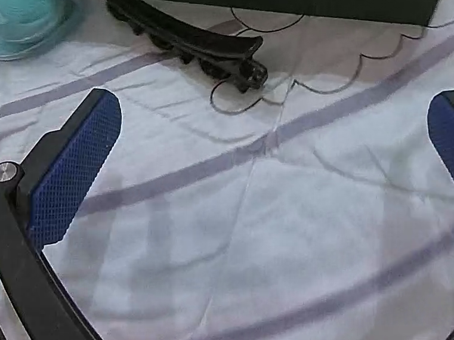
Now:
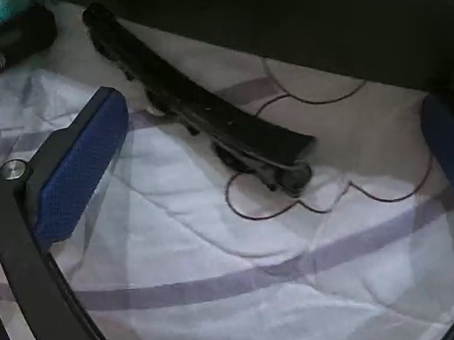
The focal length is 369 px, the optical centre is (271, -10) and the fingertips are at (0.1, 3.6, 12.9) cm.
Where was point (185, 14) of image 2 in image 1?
out of view
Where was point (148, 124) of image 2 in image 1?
[153, 61]
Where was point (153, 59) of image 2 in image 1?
[154, 12]
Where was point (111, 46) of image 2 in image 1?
[124, 8]
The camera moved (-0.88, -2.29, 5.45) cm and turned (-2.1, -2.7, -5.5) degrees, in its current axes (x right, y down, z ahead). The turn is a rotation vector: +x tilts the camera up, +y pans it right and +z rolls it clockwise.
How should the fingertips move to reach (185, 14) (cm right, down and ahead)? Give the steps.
Match in image 1: out of view, so can't triangulate
Depth by eye ≈ 11.4 cm
Right of the camera = (x - centre x) * depth / focal length = (185 - 271) * 11.4 / 369 = -2.7 cm
Down from the camera = (y - centre y) * depth / focal length = (14 - (-10)) * 11.4 / 369 = 0.7 cm
Offset = (right, down, depth) - fingertips = (-2.7, 0.7, 11.4) - (0.1, 3.6, 12.9) = (-2.8, -2.9, -1.5) cm
Between the fingers? no
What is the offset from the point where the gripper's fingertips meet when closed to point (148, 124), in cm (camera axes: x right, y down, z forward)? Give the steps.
Match in image 1: (153, 61)
Lens distortion: too large to triangulate
Depth by eye ≈ 11.2 cm
Right of the camera ≈ -4.1 cm
Down from the camera ≈ 4.5 cm
Offset = (right, down, depth) - fingertips = (-4.1, 4.5, 11.2) - (0.1, 3.6, 12.9) = (-4.2, 0.9, -1.7) cm
Between the fingers? maybe
